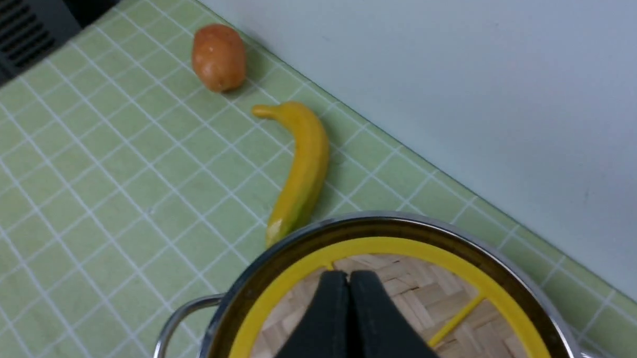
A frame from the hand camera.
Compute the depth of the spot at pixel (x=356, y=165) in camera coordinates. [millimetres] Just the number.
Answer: 459
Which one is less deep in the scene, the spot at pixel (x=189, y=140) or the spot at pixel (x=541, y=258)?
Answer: spot at pixel (x=541, y=258)
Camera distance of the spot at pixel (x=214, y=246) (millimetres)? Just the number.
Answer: 432
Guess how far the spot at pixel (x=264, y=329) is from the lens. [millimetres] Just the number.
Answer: 310
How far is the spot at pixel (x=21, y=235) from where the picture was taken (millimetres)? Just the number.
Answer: 443
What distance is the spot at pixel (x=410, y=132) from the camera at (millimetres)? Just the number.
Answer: 439
